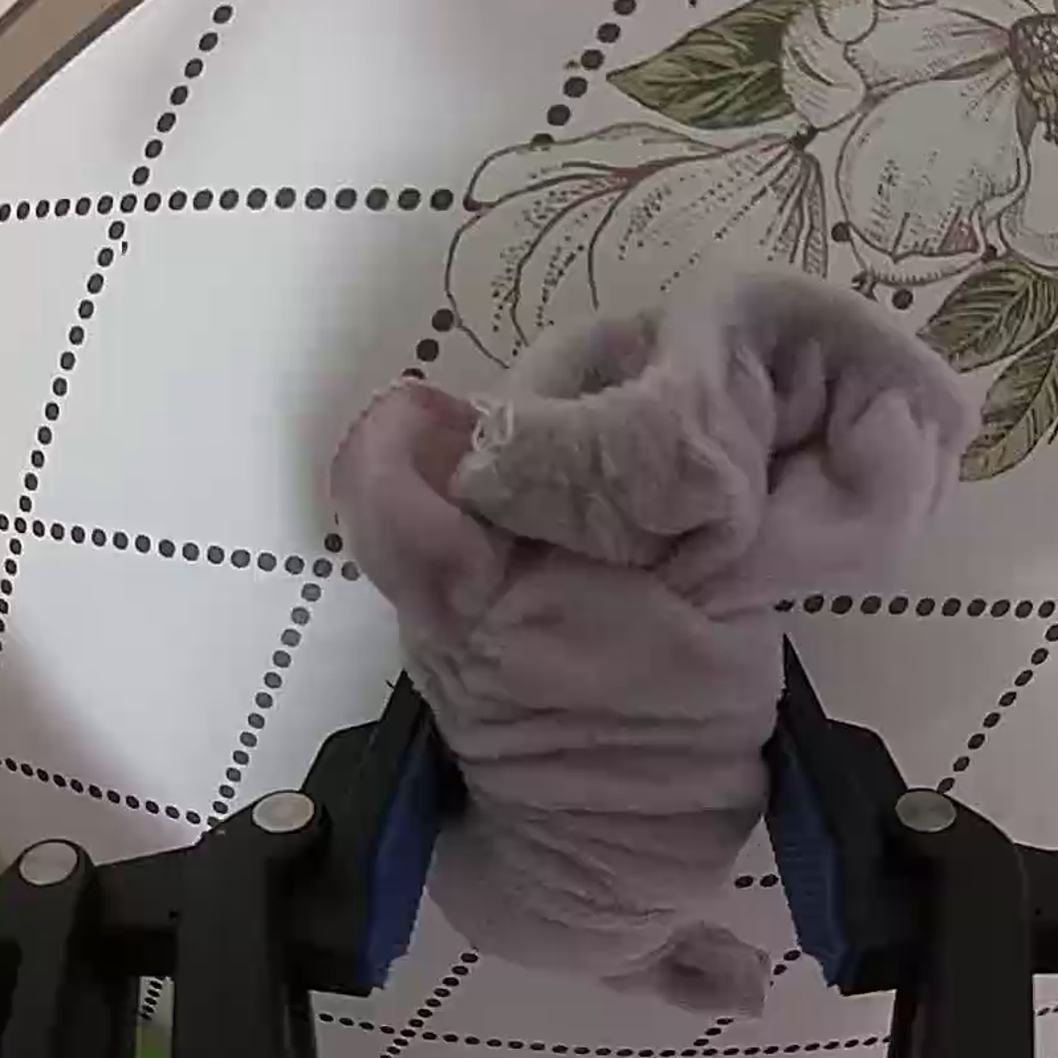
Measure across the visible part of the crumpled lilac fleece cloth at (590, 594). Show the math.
Actual span ≈ 5.1 cm
Edge pixels: (335, 501), (783, 665)
Apparent span = sqrt((783 - 335)^2 + (665 - 501)^2) = 477 px
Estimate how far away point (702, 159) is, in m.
0.103
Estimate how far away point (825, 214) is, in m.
0.104
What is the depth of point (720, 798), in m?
0.084
